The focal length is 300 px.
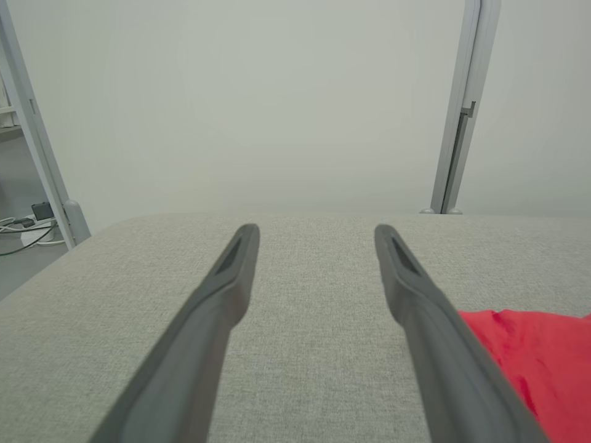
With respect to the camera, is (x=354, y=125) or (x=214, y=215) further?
(x=354, y=125)

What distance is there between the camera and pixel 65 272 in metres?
0.385

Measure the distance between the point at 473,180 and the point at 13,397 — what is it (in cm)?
85.1

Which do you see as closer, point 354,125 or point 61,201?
point 354,125

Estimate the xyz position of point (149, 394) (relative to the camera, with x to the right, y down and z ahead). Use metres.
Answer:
(-0.026, 0.032, 0.058)

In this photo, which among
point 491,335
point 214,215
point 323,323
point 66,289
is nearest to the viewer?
point 491,335

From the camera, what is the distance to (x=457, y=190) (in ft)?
2.424

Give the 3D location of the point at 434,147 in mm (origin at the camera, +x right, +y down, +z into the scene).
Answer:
(337, -179, 694)

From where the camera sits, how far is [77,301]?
32.5 centimetres

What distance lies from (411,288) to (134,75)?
854mm

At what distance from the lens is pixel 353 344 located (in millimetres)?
243

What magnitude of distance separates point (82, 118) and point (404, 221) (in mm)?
840

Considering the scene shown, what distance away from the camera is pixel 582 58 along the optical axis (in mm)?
551

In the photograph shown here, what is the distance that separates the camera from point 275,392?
0.703 ft

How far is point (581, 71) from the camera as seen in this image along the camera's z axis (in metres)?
0.562

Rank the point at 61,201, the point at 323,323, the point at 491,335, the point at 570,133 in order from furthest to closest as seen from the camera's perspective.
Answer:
the point at 61,201, the point at 570,133, the point at 323,323, the point at 491,335

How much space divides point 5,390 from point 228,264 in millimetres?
272

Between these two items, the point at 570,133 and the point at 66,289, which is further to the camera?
the point at 570,133

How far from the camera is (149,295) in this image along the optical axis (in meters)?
0.322

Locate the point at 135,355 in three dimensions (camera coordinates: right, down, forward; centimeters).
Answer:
(-12.7, 10.7, 25.5)

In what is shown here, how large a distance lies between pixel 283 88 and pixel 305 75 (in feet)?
0.190

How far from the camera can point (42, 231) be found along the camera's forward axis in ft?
4.125

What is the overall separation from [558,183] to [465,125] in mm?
295
